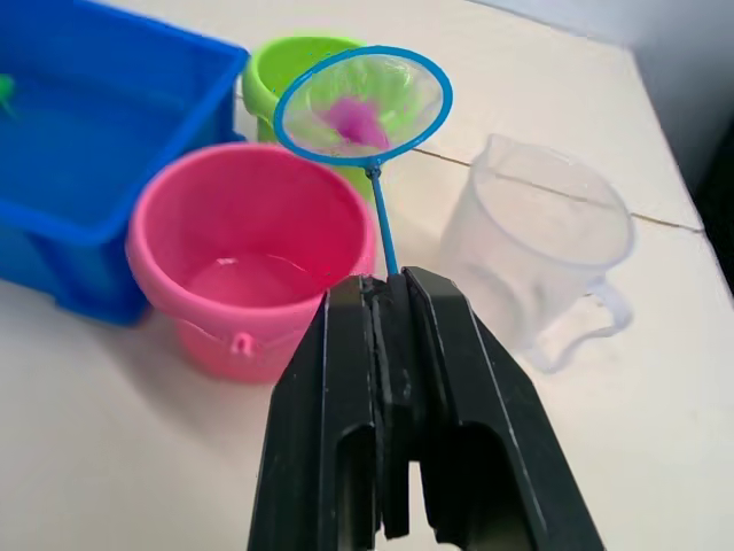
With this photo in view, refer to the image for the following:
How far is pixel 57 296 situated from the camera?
9.80 inches

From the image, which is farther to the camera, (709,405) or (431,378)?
(709,405)

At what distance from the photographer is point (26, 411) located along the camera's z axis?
0.731 ft

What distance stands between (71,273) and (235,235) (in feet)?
0.28

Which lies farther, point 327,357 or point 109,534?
point 109,534

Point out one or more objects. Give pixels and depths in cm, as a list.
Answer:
- pink fish (353, 118): 20.3 cm

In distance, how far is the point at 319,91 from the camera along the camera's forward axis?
0.21 metres

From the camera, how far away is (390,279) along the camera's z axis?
0.09m

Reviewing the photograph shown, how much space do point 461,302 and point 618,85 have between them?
61.6 cm

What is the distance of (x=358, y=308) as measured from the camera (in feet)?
0.24

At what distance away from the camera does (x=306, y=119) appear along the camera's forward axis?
205mm

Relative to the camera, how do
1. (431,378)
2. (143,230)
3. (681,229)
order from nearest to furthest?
(431,378), (143,230), (681,229)

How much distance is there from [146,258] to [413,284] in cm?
14.9

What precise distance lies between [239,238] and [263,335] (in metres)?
0.10

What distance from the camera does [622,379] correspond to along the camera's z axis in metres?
0.29

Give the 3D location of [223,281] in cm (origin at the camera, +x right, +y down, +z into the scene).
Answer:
(-8.6, 0.6, 26.7)

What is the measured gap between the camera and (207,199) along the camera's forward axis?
0.24 meters

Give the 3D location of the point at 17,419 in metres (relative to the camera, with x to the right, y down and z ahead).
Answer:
(-0.174, 0.073, 0.220)
